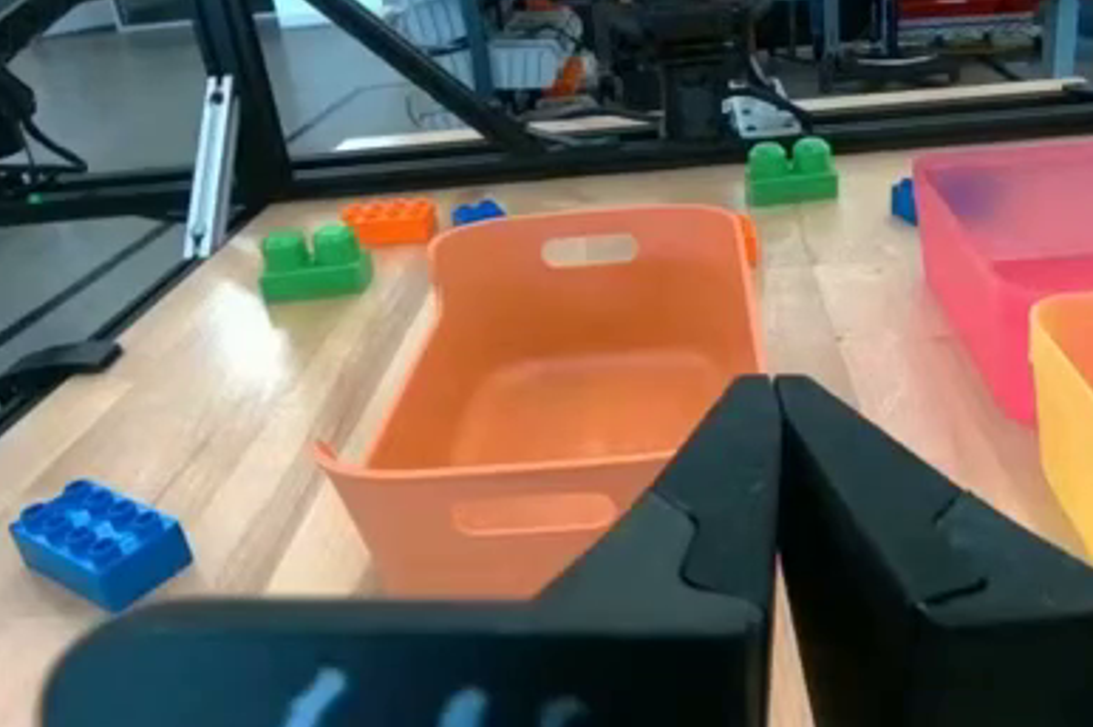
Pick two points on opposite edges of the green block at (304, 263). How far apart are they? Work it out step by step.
Actual span ≈ 6.2 cm
Edges: (264, 269), (368, 256)
Span in pixels = √((368 - 264)² + (269 - 256)²) = 105 px
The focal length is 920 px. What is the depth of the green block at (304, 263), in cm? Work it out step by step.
Distance from the camera = focal length · actual span / span in pixels = 920 · 6.2 / 105 = 54.3 cm
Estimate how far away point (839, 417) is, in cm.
9.1
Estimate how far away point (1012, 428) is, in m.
0.385
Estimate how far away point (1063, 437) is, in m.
0.321
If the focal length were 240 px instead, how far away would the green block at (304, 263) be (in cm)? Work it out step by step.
Distance from the camera = focal length · actual span / span in pixels = 240 · 6.2 / 105 = 14.2 cm
